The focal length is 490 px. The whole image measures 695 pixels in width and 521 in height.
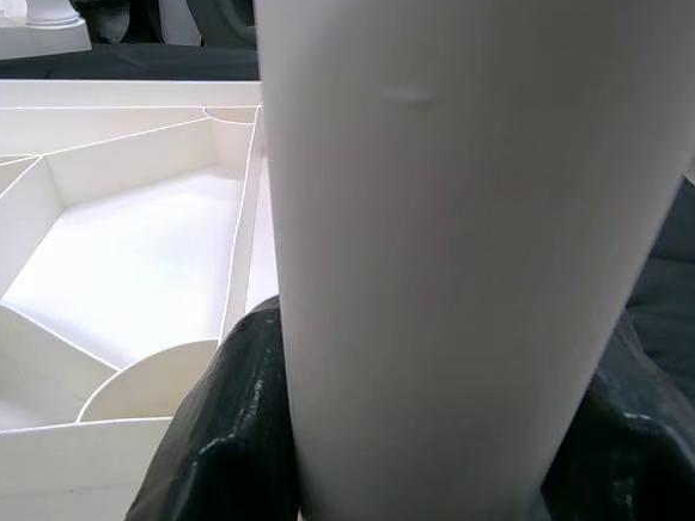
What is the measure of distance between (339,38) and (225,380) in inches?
1.72

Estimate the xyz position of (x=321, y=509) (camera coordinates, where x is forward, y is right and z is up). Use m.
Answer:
(0.066, -0.004, -0.034)

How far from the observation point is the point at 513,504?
0.064 m

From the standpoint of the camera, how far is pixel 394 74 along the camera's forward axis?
0.170 feet

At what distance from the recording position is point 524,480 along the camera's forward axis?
0.061m

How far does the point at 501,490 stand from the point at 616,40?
5.4cm

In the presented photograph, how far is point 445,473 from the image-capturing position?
57 millimetres

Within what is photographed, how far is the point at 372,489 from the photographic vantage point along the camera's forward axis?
0.059 meters

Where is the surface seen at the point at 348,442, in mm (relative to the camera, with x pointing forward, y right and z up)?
(58, 0, -22)

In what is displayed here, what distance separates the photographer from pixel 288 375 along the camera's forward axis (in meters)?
0.062

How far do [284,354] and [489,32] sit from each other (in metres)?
0.045

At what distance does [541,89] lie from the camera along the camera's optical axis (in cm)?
4.9

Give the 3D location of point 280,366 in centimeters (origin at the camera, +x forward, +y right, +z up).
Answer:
(6.4, -0.9, -1.4)

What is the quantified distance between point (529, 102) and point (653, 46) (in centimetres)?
1.3

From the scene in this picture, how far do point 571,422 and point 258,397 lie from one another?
0.039 meters

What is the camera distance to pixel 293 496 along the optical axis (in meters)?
0.065

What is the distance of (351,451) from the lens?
0.190 feet
